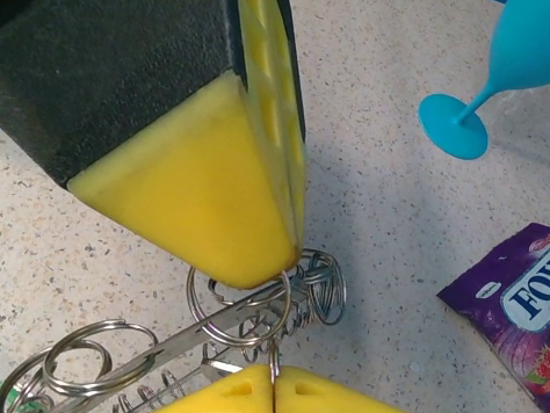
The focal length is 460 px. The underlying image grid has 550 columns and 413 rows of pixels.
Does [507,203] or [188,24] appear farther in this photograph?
[507,203]

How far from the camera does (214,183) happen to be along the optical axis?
0.075 m

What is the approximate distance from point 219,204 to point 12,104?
0.133 feet

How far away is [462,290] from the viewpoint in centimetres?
33.3

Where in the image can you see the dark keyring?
(143,363)

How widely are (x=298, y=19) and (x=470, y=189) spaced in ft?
0.729

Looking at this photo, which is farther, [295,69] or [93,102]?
[295,69]

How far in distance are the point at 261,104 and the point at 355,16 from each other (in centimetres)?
43.4

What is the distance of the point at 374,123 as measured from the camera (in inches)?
15.63

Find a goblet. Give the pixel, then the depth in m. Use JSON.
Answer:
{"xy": [528, 43], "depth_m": 0.321}

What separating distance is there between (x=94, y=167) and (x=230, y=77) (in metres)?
0.027

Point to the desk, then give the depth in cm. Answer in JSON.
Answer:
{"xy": [384, 227], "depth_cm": 34.5}

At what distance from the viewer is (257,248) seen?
0.275ft

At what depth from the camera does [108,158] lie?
7.4 cm

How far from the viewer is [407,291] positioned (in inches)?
12.74

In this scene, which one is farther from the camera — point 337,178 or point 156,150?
point 337,178

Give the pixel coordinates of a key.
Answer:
(31,410)

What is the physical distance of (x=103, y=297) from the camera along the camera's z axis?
25.5 centimetres

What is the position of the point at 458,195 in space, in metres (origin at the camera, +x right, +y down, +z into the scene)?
(0.156, -0.009, 0.388)

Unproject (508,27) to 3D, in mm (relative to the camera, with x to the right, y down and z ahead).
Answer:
(169, -129, 332)

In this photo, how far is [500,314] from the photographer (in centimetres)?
31.4
